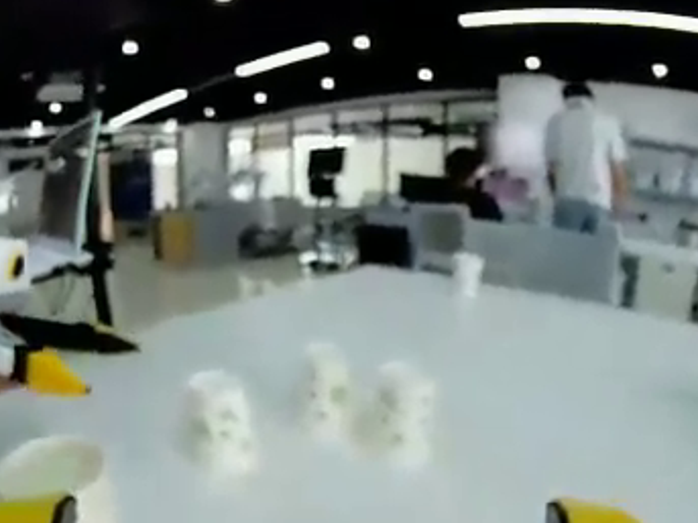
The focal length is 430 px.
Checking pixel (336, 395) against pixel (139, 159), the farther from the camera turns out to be pixel (139, 159).
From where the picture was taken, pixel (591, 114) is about 2.01 meters away.
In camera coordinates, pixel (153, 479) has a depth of 0.32 meters.
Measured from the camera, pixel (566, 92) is 2.17 meters away.
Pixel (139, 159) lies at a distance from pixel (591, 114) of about 5.35 meters.
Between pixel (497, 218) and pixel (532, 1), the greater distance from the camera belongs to pixel (532, 1).
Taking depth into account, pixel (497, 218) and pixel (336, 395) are 2.23 meters apart.
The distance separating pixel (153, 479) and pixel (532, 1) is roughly 4.24 meters.
